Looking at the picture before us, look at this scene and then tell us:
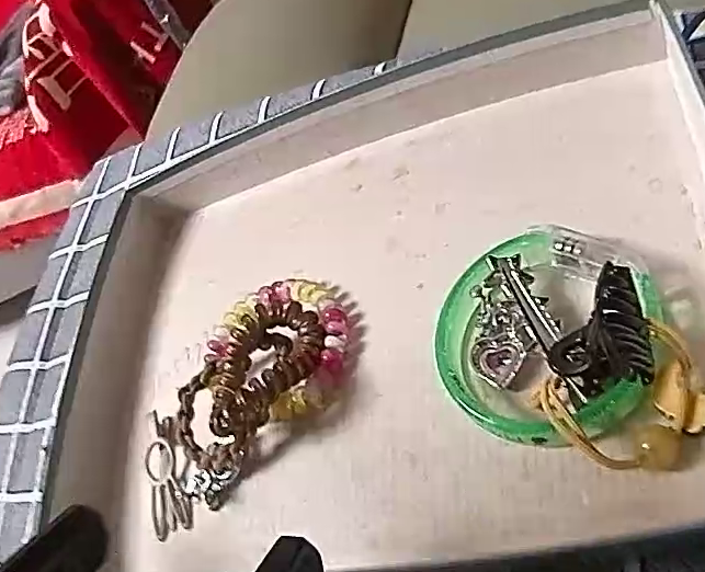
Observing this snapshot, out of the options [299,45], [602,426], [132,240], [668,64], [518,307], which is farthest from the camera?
[299,45]

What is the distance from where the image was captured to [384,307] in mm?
261

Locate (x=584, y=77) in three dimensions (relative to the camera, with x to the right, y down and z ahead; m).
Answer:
(0.097, -0.095, 0.276)

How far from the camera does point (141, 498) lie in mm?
282

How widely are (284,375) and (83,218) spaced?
0.933ft

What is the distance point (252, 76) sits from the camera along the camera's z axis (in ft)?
1.841

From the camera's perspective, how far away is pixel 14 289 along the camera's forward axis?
4.716 feet

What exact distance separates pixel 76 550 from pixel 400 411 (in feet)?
0.391

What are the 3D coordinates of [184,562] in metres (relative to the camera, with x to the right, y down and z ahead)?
(-0.073, 0.107, 0.251)

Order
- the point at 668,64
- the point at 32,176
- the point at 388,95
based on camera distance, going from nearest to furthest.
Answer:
the point at 668,64, the point at 388,95, the point at 32,176

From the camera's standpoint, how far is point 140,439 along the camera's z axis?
0.301m

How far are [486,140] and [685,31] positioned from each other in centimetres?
10.8

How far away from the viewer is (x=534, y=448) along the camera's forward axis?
0.652ft

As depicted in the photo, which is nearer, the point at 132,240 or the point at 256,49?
the point at 132,240

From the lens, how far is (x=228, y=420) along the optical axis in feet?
0.823

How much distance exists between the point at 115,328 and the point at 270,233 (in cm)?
9.6

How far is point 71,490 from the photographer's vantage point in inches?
11.13

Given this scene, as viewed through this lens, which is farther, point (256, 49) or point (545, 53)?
point (256, 49)

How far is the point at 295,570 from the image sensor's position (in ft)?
0.335

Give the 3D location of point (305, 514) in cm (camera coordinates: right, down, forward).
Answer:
(-1.9, 8.0, 23.1)

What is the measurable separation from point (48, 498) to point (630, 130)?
0.293 metres

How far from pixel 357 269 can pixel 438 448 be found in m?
0.091

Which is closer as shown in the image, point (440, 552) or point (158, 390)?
point (440, 552)
